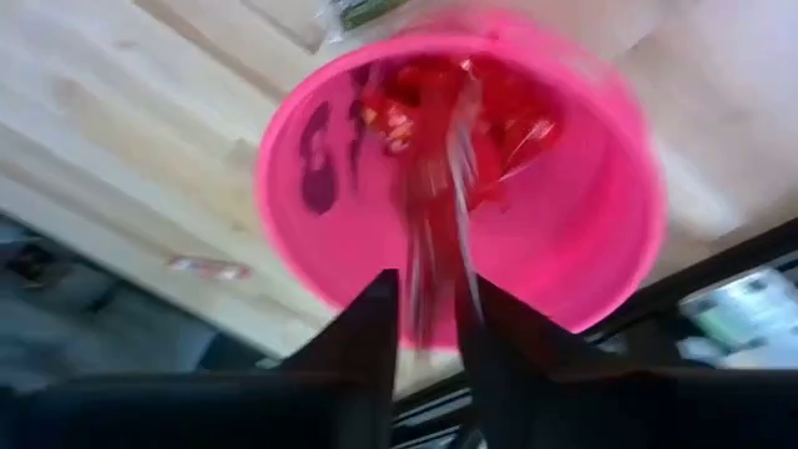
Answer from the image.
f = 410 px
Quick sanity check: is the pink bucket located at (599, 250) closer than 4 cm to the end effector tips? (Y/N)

N

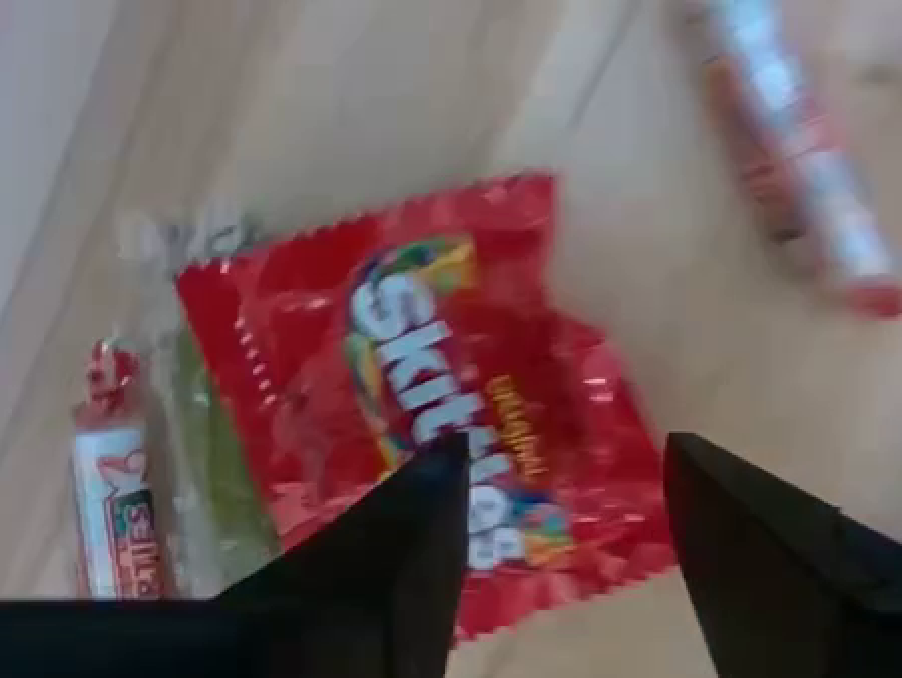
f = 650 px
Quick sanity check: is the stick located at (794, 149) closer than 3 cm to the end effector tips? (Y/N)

N

